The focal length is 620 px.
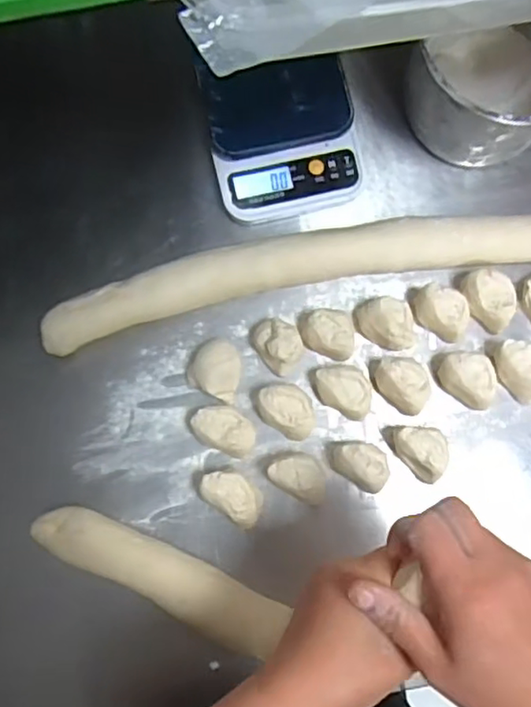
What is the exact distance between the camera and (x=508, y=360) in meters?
0.54

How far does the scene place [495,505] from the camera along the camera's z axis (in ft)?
1.82

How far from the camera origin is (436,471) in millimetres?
515

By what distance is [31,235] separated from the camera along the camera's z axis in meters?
0.60

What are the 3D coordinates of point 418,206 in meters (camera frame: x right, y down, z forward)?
(0.146, -0.140, 0.593)

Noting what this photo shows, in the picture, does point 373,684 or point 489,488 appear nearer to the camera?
point 373,684

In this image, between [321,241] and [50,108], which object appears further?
[50,108]

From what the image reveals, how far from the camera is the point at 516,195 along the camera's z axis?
0.59 meters

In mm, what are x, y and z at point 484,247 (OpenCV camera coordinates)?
(194, -94, 548)

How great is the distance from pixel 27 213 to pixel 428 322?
0.40 m

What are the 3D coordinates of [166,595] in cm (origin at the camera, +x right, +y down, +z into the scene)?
(-7.9, 19.5, 48.7)

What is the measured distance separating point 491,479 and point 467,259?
0.20 metres

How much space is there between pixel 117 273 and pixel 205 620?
12.23 inches

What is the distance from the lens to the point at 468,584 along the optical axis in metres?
0.32

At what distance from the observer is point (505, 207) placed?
58.8 cm

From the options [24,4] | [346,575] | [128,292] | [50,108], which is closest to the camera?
[24,4]

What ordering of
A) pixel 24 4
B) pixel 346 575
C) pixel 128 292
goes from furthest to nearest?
pixel 128 292
pixel 346 575
pixel 24 4

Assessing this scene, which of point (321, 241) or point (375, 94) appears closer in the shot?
point (321, 241)

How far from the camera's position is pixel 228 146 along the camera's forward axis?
0.56 m

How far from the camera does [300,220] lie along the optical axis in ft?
1.90

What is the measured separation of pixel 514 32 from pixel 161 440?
1.645 feet

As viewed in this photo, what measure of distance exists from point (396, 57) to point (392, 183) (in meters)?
0.15

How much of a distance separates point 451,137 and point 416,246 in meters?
0.10
